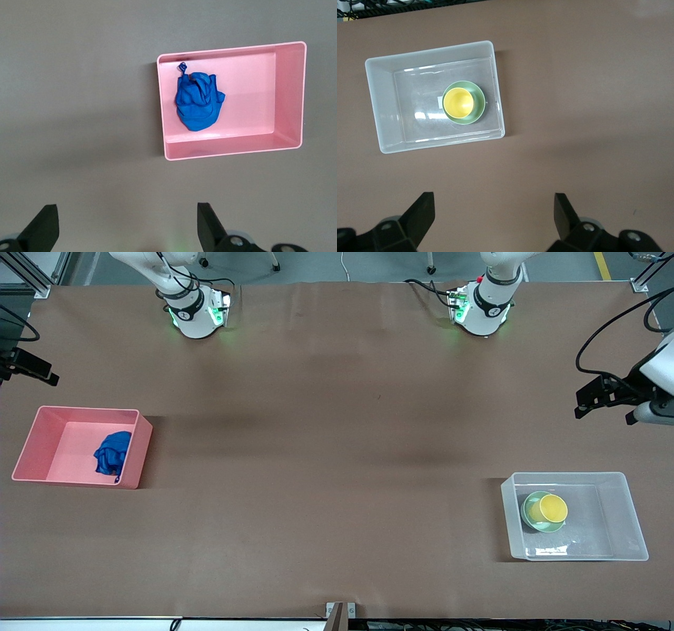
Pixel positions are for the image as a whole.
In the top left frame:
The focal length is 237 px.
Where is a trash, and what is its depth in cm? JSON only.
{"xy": [198, 103], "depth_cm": 58.6}
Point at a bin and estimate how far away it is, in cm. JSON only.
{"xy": [251, 73], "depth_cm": 60.6}
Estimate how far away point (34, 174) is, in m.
0.66
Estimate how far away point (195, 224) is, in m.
0.70
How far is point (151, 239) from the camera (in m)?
0.71
